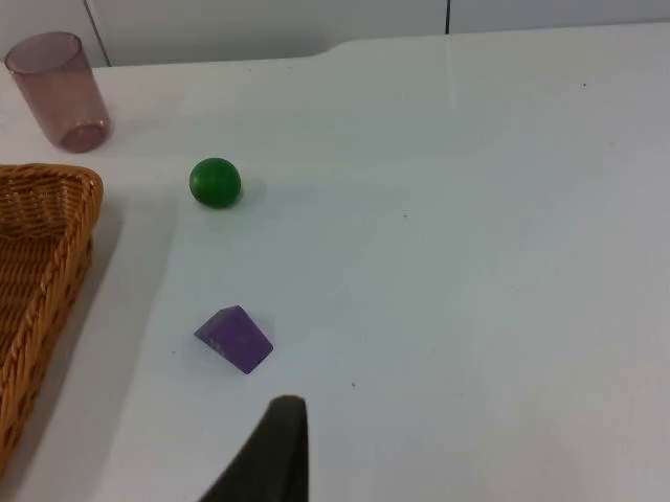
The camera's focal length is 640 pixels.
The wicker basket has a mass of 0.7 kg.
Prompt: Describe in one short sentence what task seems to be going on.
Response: The gripper may be about to pick up one of the objects on the table, though the exact task isn't clear.

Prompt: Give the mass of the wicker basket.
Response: The wicker basket has a mass of 0.7 kg.

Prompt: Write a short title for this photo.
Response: Tabletop with block, ball, cup and basket

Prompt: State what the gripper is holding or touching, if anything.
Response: The gripper doesn't appear to be holding or touching anything.

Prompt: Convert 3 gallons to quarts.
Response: 12 quarts

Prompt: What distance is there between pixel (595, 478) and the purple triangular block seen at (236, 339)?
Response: Roughly 0.251 metres.

